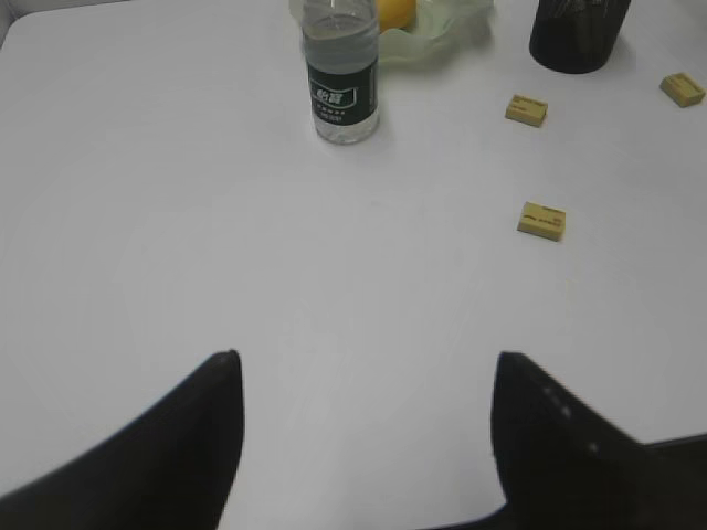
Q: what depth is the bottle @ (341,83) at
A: About 16.9 in from the camera.
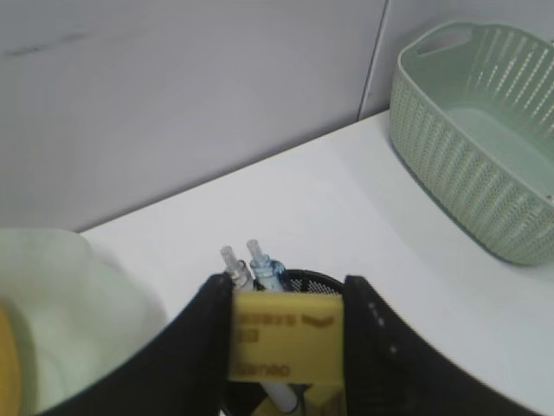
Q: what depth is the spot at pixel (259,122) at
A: About 14.5 in from the camera.
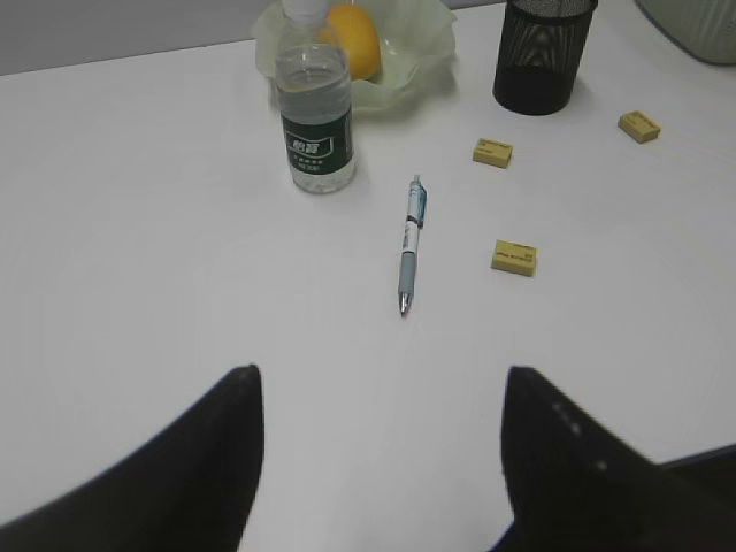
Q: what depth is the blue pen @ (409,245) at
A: About 17.8 in from the camera.
